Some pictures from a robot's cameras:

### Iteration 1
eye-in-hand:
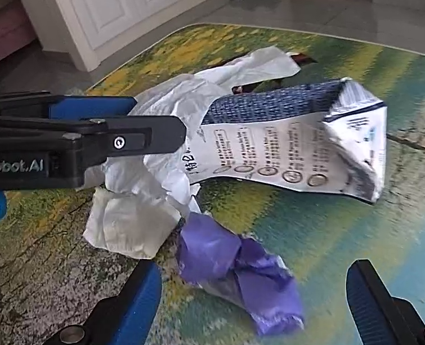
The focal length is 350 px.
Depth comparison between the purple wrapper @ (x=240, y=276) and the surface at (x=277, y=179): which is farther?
The surface at (x=277, y=179).
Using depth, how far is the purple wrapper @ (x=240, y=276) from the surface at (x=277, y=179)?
62 millimeters.
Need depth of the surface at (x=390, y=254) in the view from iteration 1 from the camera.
156 millimeters.

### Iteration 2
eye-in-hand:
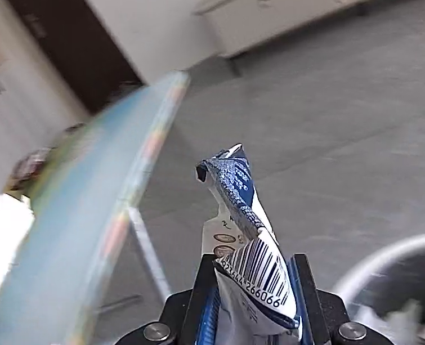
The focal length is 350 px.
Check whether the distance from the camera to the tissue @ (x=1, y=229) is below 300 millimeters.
Yes.
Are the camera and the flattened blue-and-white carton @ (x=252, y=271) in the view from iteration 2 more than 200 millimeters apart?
No.
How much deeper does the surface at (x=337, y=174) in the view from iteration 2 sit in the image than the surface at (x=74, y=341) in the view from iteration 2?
638 millimeters.
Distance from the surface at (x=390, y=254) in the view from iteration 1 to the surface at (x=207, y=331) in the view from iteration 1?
100 millimeters.
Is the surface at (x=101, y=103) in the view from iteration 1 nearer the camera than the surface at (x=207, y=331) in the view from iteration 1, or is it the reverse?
The surface at (x=207, y=331) in the view from iteration 1.
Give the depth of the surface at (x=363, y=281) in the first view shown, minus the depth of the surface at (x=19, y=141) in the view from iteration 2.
-2343 millimeters.
